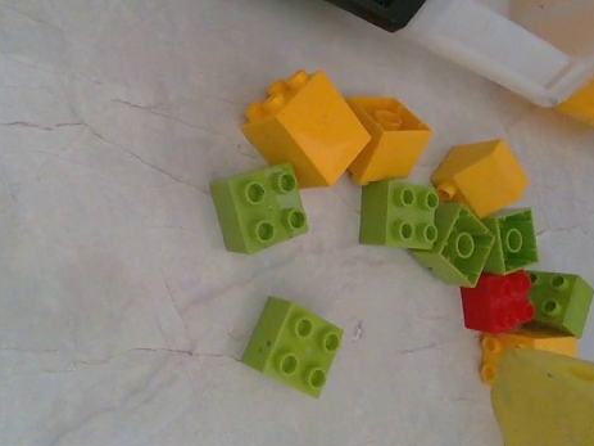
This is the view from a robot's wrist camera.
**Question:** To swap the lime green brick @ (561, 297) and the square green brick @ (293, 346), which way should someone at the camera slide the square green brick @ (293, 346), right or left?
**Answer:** Right

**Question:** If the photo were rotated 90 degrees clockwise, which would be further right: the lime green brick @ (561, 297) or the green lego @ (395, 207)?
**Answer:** The green lego

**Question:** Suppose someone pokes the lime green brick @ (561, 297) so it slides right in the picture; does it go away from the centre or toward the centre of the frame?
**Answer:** Away from the centre

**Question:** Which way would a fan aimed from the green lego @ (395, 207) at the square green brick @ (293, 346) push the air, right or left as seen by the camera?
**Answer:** Left

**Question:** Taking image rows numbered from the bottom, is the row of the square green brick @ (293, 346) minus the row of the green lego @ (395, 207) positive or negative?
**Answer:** Negative

